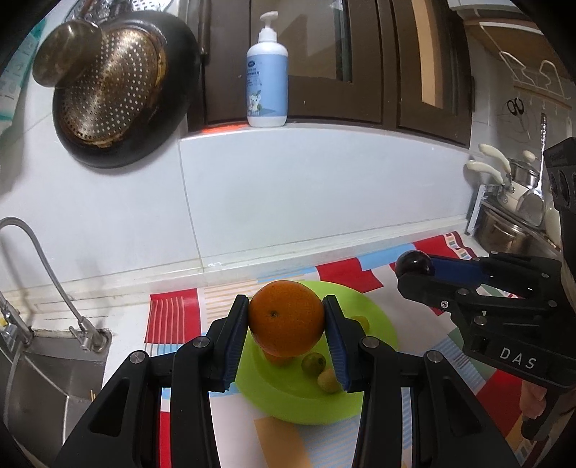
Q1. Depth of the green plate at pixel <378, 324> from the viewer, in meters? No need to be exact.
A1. about 0.27 meters

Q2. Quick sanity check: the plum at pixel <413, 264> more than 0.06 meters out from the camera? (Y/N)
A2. Y

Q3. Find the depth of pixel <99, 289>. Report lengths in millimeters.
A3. about 287 millimeters

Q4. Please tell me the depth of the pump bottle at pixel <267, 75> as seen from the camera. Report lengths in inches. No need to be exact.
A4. about 9 inches

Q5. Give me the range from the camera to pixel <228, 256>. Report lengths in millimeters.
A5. about 348 millimeters

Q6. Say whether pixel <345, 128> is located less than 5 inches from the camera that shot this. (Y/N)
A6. N

